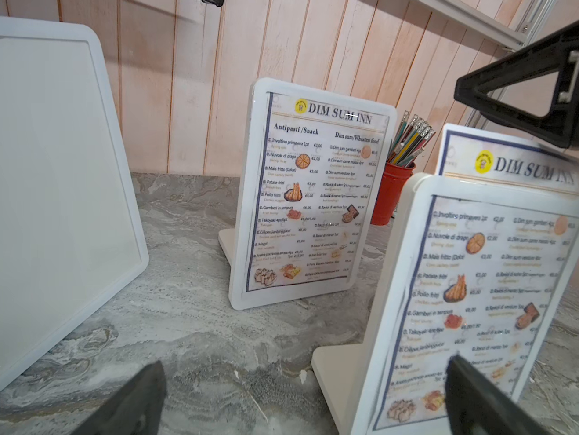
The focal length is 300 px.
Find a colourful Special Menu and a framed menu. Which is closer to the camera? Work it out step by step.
Colourful Special Menu: pixel (322, 160), depth ≈ 28.4 cm
Framed menu: pixel (486, 244), depth ≈ 18.6 cm
Depths: 18.6 < 28.4
Closer to the camera: framed menu
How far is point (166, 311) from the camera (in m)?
0.29
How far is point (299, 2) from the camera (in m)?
0.49
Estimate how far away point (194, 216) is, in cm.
42.3
